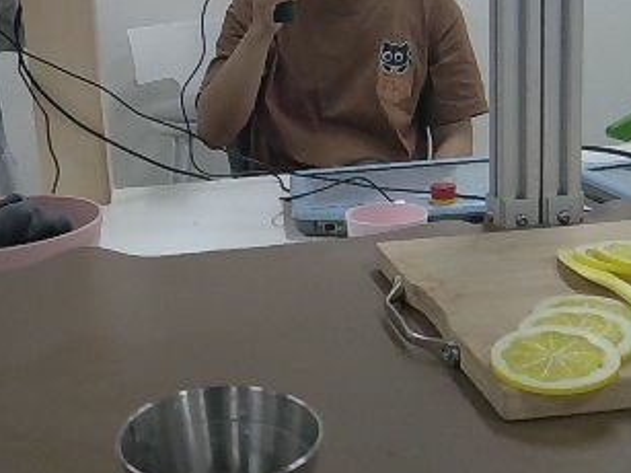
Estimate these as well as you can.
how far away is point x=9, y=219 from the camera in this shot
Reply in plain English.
I'd say 85.6 centimeters.
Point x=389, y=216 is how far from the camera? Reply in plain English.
The depth is 91.7 centimeters.
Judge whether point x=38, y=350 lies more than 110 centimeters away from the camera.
nope
